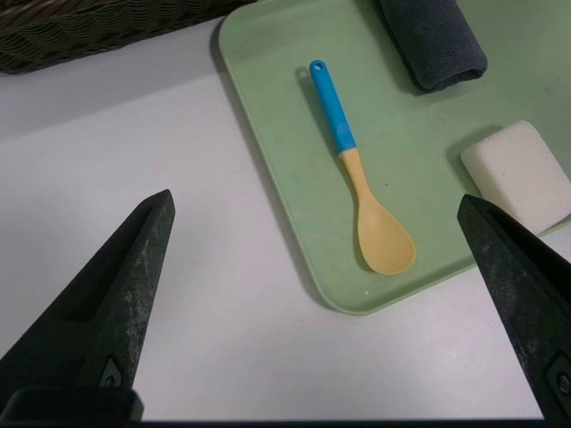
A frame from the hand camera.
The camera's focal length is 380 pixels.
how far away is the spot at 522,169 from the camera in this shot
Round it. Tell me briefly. From the lens, the spot at 522,169 is about 30 cm away.
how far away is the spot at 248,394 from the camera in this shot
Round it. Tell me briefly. From the lens, the spot at 248,394 is about 27 cm away.
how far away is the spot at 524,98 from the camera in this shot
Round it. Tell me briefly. From the lens, the spot at 524,98 is about 34 cm away.
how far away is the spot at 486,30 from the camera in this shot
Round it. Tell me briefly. From the lens, the spot at 486,30 is about 35 cm away.
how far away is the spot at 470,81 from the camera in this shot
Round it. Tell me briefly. From the lens, the spot at 470,81 is about 34 cm away.
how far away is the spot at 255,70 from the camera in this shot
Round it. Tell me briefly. From the lens, the spot at 255,70 is about 32 cm away.
